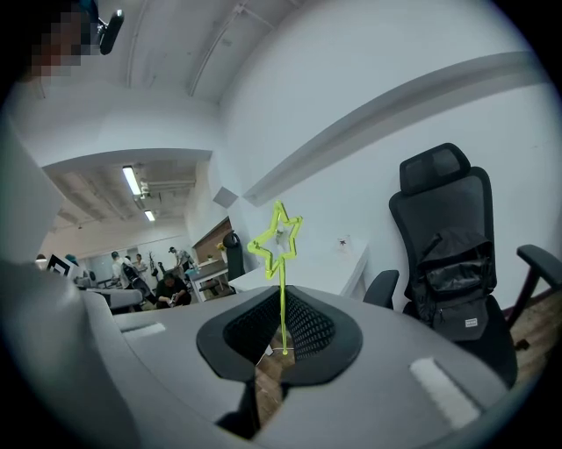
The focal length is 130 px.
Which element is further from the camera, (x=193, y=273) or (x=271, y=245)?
(x=193, y=273)

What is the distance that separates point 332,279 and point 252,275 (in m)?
0.61

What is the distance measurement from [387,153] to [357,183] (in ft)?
0.81

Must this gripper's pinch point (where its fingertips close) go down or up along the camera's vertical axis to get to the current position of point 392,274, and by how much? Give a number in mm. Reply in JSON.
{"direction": "down", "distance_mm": 140}

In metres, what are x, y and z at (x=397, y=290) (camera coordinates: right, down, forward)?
(0.711, 0.425, 0.609)

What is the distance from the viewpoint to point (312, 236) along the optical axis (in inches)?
40.40

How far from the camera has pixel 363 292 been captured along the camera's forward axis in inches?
30.71

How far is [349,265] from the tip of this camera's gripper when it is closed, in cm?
58.3

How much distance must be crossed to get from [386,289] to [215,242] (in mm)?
3159

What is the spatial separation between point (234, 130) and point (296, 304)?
1748mm

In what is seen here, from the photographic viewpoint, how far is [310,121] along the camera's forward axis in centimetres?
67.8

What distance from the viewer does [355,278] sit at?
0.50 metres

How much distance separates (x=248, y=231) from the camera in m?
1.34

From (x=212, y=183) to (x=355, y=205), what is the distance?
1527mm

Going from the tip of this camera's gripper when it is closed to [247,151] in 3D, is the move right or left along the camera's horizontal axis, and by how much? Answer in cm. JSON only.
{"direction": "left", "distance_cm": 33.6}

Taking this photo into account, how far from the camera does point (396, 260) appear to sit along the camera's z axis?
619 millimetres

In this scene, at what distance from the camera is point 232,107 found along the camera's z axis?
1.29 m

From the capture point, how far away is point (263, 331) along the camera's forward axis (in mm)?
81

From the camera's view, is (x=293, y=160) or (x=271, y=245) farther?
(x=271, y=245)

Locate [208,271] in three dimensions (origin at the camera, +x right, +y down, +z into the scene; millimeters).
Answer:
(-1083, 728, 1738)

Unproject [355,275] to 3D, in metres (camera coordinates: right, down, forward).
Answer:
(0.313, 0.231, 0.503)

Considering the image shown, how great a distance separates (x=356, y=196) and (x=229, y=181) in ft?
4.02

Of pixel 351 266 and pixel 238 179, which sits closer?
pixel 351 266

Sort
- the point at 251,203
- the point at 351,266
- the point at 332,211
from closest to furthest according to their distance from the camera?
the point at 351,266, the point at 332,211, the point at 251,203

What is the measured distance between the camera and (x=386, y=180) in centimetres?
60.3

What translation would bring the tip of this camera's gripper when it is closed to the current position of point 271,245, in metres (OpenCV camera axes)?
(-0.096, 0.175, 1.186)

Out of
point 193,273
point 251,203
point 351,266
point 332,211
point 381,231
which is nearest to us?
point 351,266
